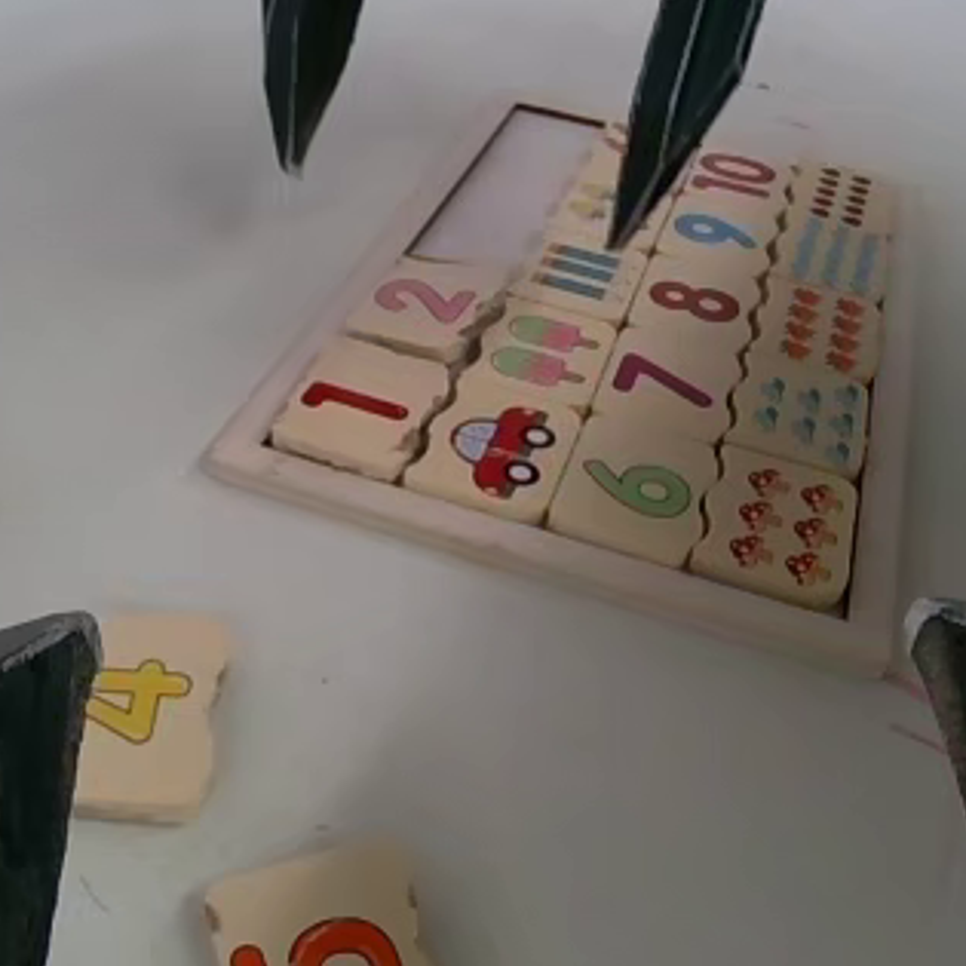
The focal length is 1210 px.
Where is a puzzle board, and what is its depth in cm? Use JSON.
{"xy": [529, 400], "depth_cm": 25.2}
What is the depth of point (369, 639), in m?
0.205
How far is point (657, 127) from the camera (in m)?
0.241
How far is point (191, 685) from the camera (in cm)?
18.8
